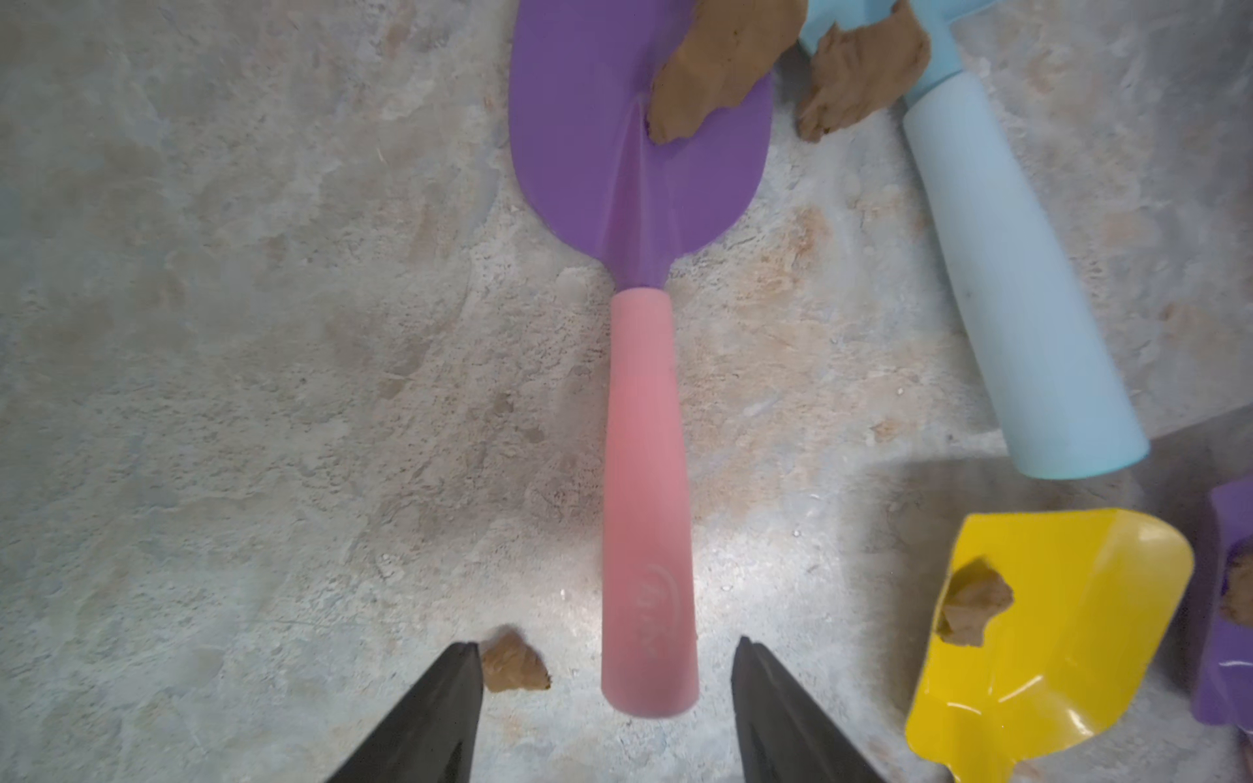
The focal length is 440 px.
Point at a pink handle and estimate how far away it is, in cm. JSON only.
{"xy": [648, 475], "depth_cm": 10.6}
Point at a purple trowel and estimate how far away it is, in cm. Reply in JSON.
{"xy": [589, 136], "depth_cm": 12.2}
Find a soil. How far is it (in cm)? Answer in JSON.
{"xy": [718, 61], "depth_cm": 10.9}
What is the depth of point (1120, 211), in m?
0.131
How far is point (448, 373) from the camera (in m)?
0.131
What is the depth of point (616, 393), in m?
0.115
